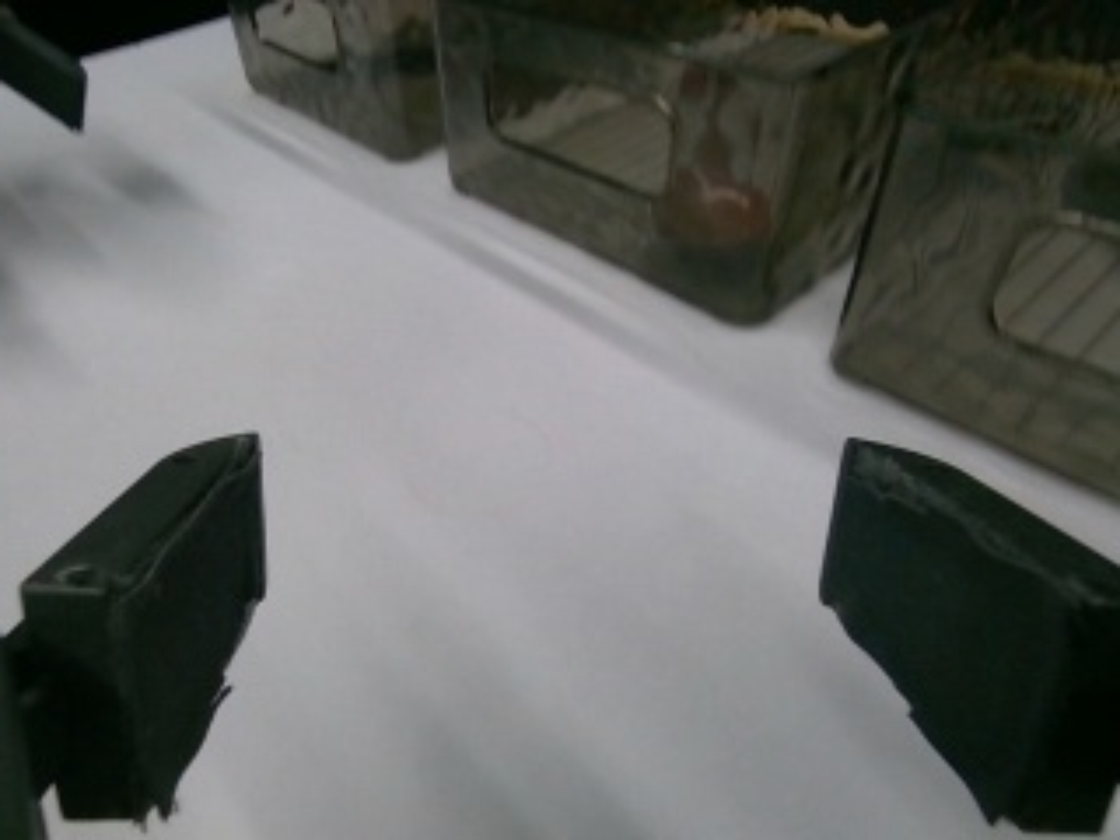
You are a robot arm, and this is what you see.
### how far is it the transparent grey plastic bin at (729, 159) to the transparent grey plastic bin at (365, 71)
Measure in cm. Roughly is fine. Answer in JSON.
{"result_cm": 18}

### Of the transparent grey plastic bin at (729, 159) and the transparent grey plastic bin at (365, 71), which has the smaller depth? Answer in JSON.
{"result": "transparent grey plastic bin at (729, 159)"}

